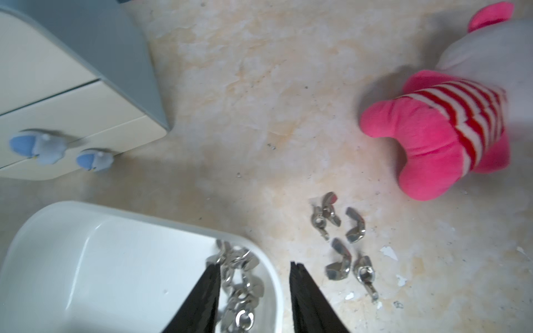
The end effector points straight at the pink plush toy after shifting 15.4 centimeters right and 5.0 centimeters up.
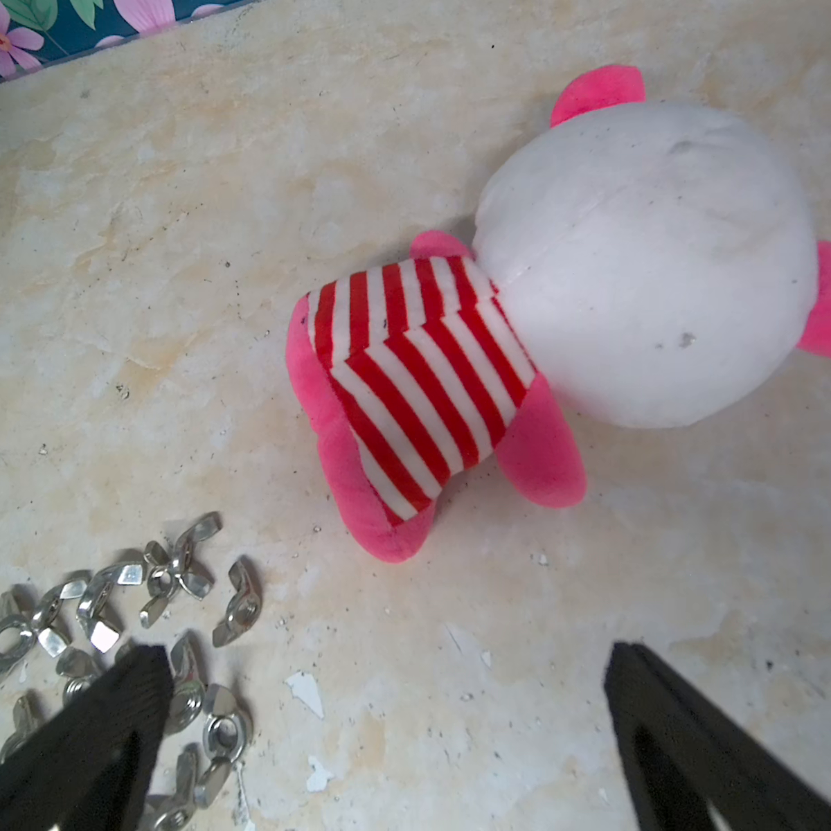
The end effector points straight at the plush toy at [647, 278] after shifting 8.1 centimeters right and 5.8 centimeters up.
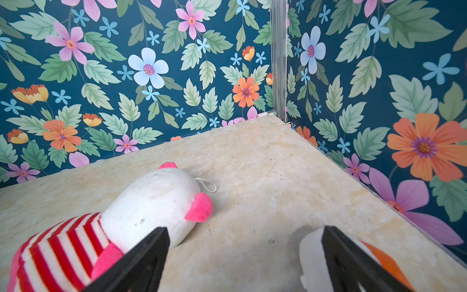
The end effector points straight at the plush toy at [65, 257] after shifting 16.8 centimeters left and 7.4 centimeters down.
